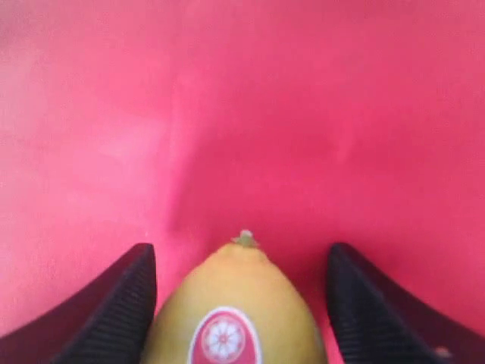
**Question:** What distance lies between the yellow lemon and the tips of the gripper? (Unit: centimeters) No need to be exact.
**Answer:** 3

